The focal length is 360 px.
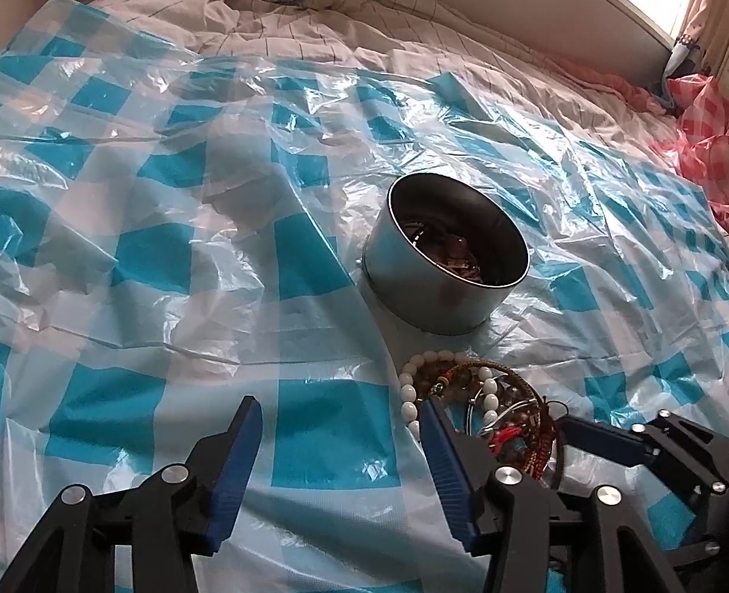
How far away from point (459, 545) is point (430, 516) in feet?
0.057

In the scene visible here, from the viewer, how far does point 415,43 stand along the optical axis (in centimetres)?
62.2

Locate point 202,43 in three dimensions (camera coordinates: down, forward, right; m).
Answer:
(-0.427, 0.451, -0.258)

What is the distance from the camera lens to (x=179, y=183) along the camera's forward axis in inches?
9.54

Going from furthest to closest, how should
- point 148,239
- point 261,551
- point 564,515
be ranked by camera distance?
1. point 148,239
2. point 261,551
3. point 564,515

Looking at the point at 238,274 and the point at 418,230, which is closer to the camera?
the point at 238,274

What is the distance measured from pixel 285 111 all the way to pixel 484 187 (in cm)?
22.4

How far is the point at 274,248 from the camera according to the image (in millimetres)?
218

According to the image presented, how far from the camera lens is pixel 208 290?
0.617ft

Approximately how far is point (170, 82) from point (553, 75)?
1.047 meters

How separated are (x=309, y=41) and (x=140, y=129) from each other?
1.343ft

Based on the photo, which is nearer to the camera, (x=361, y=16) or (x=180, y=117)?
(x=180, y=117)

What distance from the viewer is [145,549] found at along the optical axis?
46 mm

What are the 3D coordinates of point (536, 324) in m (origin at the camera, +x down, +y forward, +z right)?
(0.019, 0.239, 0.124)

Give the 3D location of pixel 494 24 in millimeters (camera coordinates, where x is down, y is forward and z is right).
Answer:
(-829, 823, 414)

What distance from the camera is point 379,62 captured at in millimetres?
528

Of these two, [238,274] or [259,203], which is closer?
[238,274]

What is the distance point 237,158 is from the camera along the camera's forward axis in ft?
0.836

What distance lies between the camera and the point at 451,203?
0.249 metres

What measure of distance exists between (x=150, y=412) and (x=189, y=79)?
1.319 feet

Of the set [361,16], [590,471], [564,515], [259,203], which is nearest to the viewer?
[564,515]

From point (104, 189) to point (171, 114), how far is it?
0.150 m

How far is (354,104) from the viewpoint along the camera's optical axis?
41.1 centimetres
